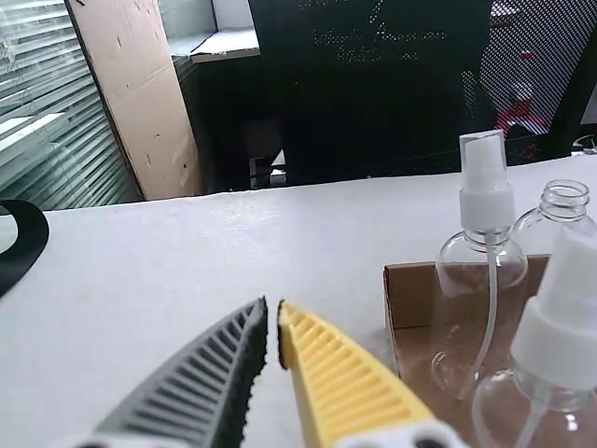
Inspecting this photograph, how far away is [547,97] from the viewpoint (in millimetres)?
628

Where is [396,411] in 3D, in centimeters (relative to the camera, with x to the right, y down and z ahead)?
(2.2, 3.9, 8.7)

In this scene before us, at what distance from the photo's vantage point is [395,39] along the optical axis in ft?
1.816

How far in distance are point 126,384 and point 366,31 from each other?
1.600 feet

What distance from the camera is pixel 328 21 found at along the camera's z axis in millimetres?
545

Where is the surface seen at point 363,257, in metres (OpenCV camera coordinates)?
(0.066, 0.033, 0.387)

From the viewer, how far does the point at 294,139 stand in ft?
2.141

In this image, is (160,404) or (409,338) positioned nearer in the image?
(160,404)

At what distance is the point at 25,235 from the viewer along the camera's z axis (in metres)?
0.463

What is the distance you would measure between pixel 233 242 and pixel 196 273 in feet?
0.177

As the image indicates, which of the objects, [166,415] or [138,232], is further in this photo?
[138,232]

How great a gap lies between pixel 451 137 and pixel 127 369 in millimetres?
532

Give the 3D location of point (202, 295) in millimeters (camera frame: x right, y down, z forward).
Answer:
(-76, 64, 366)

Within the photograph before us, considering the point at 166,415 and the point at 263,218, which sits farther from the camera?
the point at 263,218

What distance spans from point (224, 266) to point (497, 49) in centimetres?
48.6

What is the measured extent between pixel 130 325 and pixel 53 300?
91 mm

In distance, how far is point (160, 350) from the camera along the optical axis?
0.317 m

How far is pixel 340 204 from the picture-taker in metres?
0.465

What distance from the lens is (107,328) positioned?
0.344 meters

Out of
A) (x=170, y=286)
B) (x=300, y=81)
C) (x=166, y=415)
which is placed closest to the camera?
(x=166, y=415)

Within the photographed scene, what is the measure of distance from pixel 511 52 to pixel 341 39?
24.3cm

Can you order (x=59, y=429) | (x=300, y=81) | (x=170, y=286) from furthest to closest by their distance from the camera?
1. (x=300, y=81)
2. (x=170, y=286)
3. (x=59, y=429)

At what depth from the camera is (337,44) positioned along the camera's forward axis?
561 millimetres
